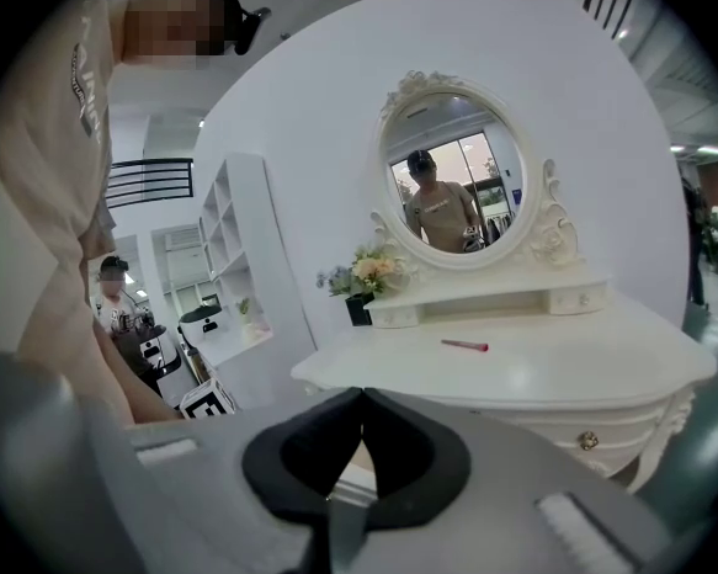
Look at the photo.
measured depth of point (434, 173): 62.4 centimeters
measured depth of point (384, 242): 73.4 centimeters
measured depth of point (423, 201): 66.7 centimeters
measured depth of point (382, 303): 68.6 centimeters
measured depth of point (452, 194): 61.0 centimeters
